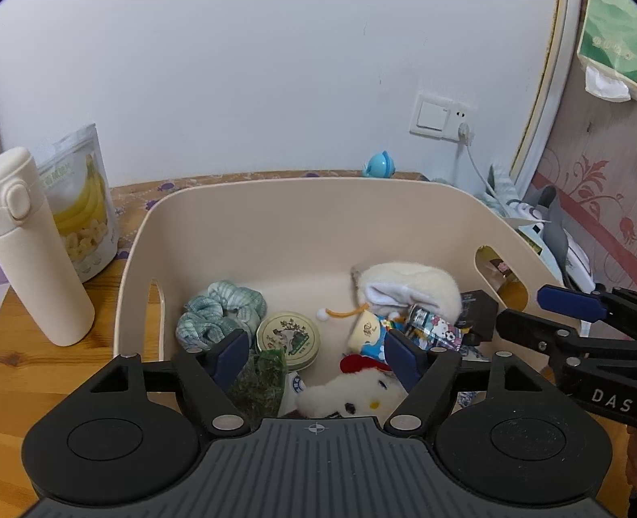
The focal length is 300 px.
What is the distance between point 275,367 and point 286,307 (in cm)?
9.8

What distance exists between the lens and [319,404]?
177 mm

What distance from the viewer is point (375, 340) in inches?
9.49

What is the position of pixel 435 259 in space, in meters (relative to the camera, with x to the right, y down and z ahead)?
(0.130, 0.000, 0.318)

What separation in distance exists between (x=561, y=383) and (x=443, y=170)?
0.625 metres

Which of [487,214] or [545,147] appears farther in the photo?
[545,147]

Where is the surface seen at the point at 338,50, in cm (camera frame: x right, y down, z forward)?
(3.2, -33.6, 40.3)

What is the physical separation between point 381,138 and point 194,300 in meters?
0.457

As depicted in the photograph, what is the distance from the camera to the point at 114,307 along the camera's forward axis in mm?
253

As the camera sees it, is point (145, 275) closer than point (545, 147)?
Yes

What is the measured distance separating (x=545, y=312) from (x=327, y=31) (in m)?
0.472

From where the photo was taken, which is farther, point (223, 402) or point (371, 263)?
point (371, 263)

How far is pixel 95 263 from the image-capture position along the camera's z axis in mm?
272

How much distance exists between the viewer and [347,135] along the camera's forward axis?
514 millimetres

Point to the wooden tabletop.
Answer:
(32, 362)

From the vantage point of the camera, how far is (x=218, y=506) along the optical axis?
36 mm

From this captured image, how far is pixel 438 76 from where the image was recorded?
476 millimetres

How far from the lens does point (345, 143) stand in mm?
524
